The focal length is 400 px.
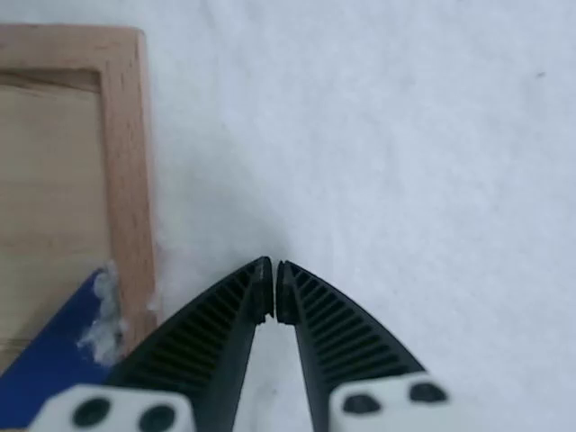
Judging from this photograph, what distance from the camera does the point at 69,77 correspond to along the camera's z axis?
0.095 metres

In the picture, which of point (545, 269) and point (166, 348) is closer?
point (166, 348)

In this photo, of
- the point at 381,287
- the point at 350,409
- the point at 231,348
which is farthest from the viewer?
the point at 381,287

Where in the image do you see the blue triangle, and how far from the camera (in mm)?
[54,359], 111 mm

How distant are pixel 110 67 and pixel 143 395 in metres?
0.068

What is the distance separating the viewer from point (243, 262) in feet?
0.412

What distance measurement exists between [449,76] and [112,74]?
0.089 metres

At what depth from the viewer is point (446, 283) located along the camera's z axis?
13.6 centimetres

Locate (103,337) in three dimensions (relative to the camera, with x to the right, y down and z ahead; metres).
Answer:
(-0.052, 0.033, 0.110)

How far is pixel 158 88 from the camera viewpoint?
107 millimetres

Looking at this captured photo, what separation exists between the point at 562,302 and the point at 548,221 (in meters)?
0.032

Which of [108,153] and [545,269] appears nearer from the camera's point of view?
[108,153]

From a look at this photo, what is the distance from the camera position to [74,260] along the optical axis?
110mm

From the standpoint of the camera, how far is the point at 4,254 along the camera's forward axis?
4.22 inches

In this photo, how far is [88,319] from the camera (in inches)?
4.27

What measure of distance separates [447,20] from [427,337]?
0.101m

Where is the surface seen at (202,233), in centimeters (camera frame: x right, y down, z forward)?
(-2.8, 0.5, 12.0)

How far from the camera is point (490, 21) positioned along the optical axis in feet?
0.374
